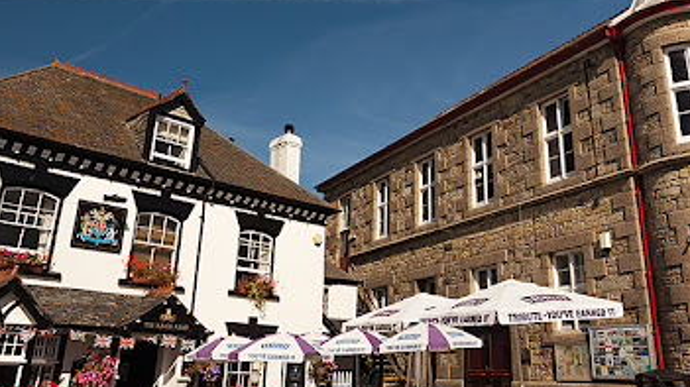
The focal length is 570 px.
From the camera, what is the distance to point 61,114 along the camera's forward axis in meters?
14.4

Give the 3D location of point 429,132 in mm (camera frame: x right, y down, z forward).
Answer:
(3334, -2361, 21873)

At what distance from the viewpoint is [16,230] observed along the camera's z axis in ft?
41.0

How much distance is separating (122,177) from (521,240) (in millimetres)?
11099

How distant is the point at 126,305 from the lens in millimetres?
12899

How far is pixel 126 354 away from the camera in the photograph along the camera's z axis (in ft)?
43.8

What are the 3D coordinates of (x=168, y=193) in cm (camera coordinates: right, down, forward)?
(-424, -2, 1449)

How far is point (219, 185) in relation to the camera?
15.1 m

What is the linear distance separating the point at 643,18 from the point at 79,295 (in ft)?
49.6

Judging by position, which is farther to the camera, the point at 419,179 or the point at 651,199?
the point at 419,179

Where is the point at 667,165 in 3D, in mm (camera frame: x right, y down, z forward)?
(7862, -667, 13271)

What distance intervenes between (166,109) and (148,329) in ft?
18.5

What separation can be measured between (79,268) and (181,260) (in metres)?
2.26

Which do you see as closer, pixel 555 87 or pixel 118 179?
pixel 118 179

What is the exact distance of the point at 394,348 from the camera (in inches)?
443

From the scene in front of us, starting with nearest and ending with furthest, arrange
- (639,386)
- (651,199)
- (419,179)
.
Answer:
(639,386), (651,199), (419,179)

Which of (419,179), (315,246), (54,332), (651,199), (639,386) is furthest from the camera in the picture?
(419,179)

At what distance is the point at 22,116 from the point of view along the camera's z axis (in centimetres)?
1331

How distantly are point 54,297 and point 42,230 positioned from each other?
5.20 ft

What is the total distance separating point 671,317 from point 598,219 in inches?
122

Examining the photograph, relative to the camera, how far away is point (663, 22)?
14195 mm

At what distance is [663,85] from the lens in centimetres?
1387

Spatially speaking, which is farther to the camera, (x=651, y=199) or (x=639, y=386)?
(x=651, y=199)
